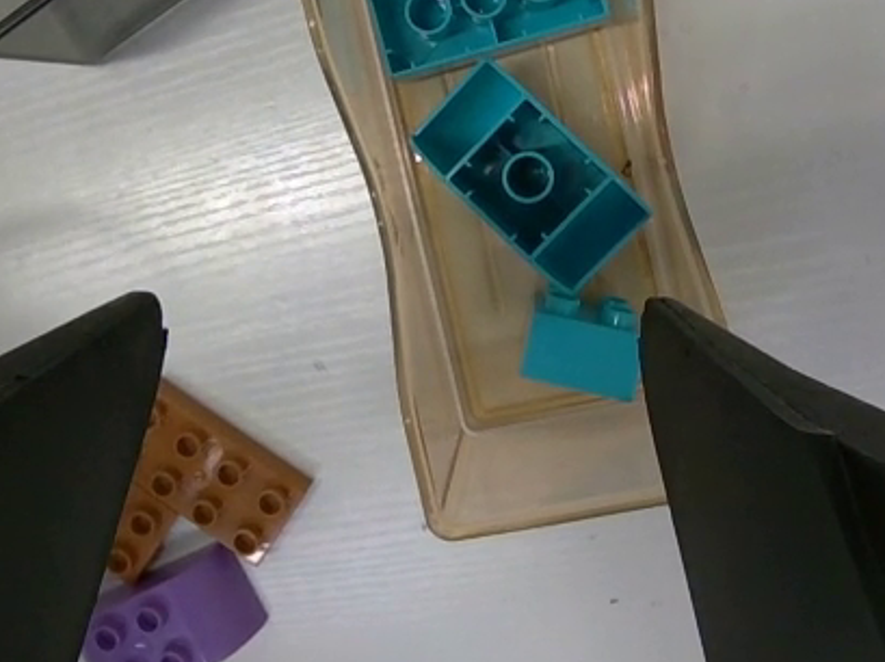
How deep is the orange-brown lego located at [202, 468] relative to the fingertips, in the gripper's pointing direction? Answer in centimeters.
3.0 cm
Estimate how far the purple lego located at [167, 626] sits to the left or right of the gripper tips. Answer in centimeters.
Left 7.7 cm
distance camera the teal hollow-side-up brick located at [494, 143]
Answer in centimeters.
22.6 cm
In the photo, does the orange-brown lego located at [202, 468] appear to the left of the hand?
Yep
